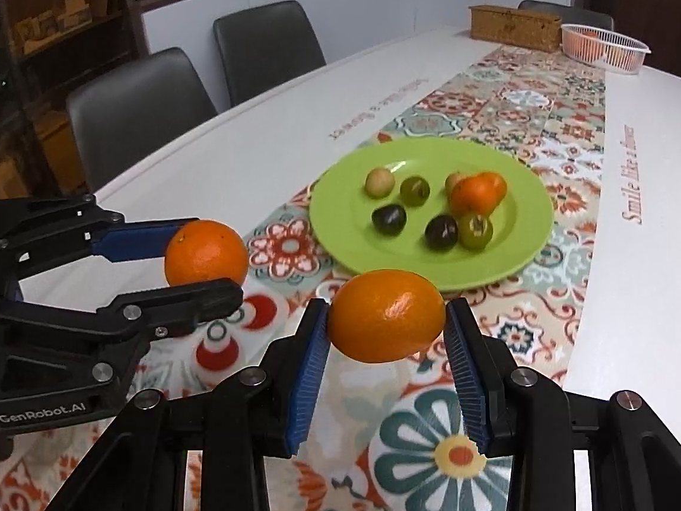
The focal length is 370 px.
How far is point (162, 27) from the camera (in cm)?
78.9
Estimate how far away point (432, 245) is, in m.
0.283
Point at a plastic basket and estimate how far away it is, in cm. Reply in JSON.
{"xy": [591, 45], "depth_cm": 75.7}
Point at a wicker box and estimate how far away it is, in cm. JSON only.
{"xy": [492, 23], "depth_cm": 89.4}
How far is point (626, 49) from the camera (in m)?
0.701
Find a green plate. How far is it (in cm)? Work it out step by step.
Location: (340, 208)
Edges: (313, 186), (548, 234)
Size in pixels = √((548 − 313)² + (234 − 186)²) = 240 px
Physical size ≈ 21.3 cm
Distance from the camera = focal length × physical size ÷ size in pixels = 370 × 21.3 ÷ 240 = 32.8 cm
